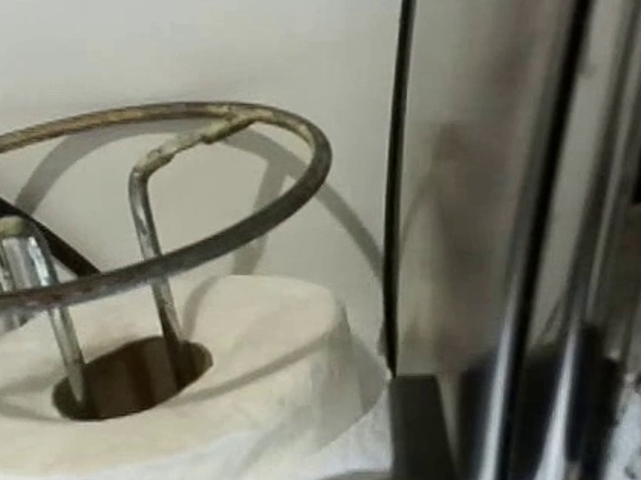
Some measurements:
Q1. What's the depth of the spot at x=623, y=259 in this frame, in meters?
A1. 0.143

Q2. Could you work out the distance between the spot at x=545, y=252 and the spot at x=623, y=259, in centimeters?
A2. 1.0

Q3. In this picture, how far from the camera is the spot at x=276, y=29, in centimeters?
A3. 31.9

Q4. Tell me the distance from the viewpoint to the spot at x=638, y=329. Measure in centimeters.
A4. 14.6

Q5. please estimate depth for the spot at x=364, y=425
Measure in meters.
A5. 0.291

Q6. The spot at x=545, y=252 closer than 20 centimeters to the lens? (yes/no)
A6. Yes.

